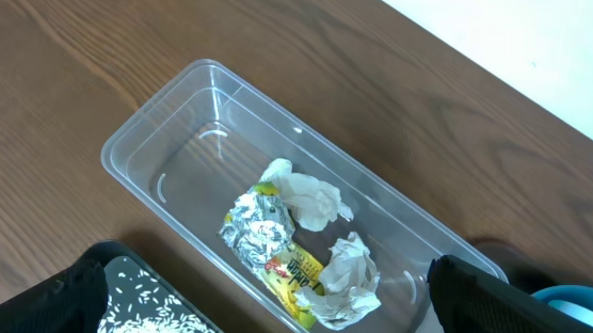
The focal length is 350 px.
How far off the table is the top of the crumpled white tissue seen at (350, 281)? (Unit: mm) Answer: around 47 millimeters
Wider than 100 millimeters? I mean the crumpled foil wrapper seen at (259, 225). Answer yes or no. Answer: no
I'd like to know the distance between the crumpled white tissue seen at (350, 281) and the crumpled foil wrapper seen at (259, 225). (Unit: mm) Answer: around 98 millimeters
